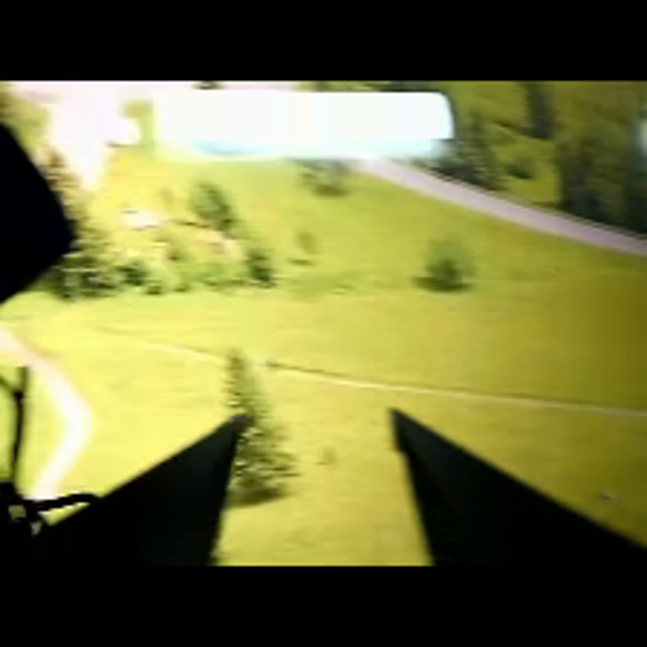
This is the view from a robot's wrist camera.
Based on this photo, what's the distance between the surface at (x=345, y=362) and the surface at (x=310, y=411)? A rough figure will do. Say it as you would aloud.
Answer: Three centimetres
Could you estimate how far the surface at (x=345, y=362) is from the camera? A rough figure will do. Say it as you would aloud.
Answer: Thirty-nine centimetres
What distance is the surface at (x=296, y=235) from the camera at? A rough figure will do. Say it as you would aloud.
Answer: Thirty-eight centimetres
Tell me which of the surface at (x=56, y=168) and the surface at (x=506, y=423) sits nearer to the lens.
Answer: The surface at (x=56, y=168)
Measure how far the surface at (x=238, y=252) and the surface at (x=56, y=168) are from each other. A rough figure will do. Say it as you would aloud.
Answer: Ten centimetres
